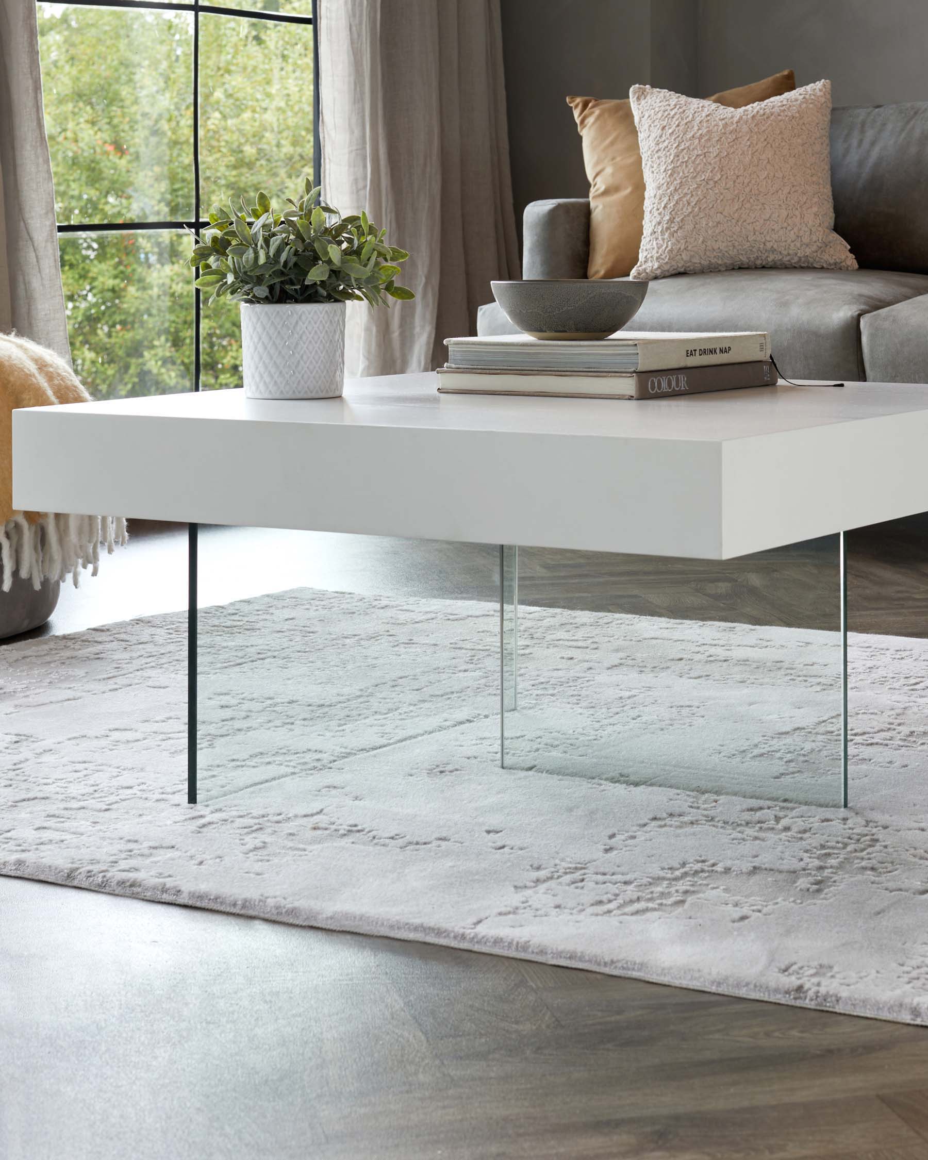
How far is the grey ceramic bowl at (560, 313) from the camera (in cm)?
186.4
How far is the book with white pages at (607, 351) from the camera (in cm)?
179.0
